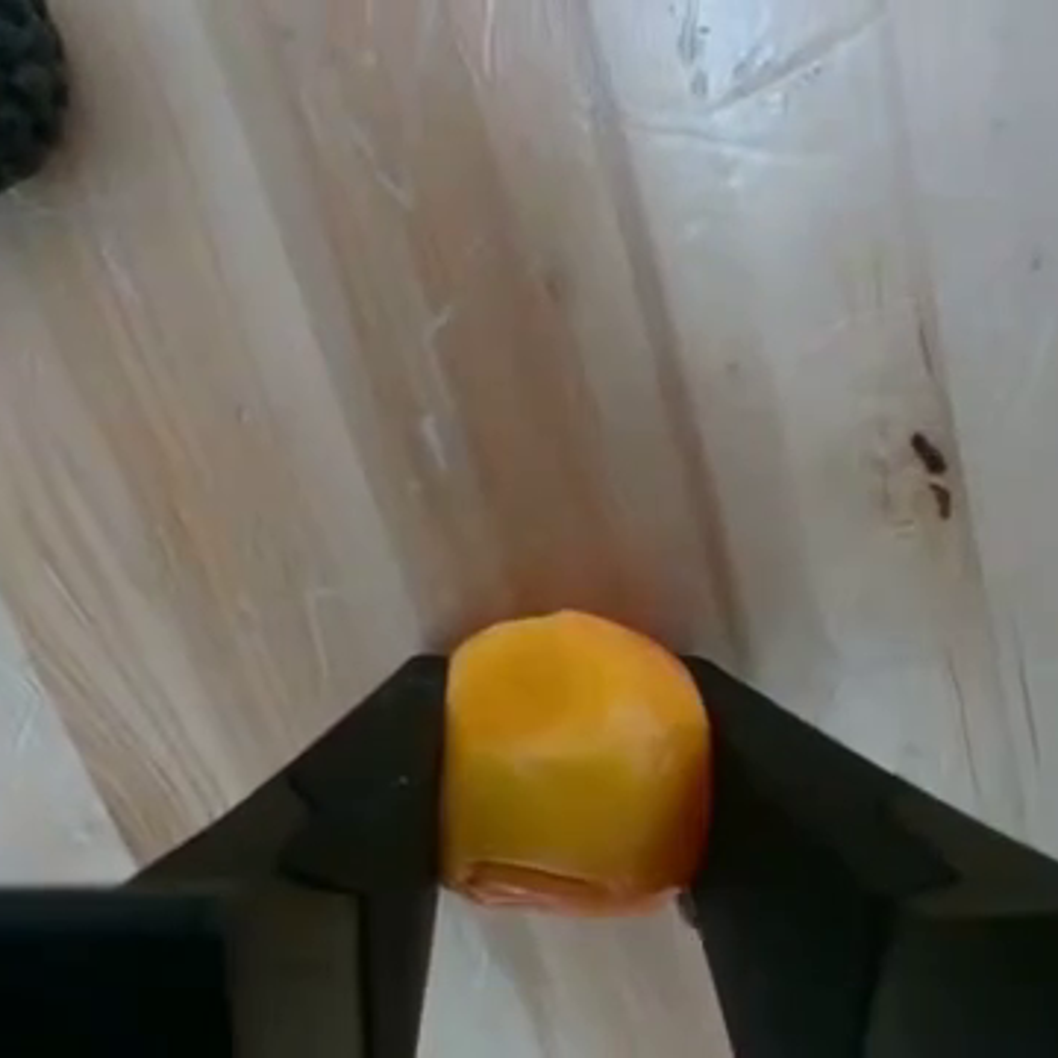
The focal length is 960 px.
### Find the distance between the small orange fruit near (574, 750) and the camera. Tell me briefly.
Looking through the camera, the small orange fruit near (574, 750) is about 8 cm away.

